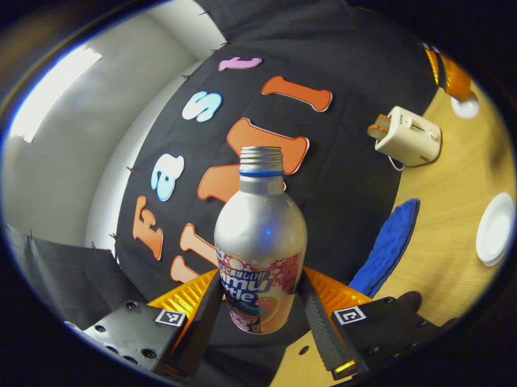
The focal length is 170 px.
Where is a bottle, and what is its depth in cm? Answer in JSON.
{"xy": [259, 237], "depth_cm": 9.1}
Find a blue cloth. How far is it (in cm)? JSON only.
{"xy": [393, 237], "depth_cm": 31.4}
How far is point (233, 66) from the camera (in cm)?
68.4
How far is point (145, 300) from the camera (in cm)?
54.7
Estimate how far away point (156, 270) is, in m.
0.597
